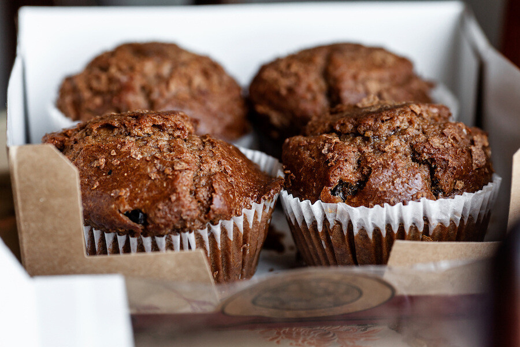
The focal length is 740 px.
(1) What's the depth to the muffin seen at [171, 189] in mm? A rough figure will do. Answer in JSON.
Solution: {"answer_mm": 243}
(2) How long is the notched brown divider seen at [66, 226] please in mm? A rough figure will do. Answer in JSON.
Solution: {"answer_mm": 71}
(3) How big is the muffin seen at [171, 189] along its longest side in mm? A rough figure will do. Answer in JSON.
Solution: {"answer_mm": 82}
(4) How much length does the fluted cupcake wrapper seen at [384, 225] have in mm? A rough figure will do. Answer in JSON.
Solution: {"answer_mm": 71}
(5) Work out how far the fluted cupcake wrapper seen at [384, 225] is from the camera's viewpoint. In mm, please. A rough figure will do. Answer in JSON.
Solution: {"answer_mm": 254}
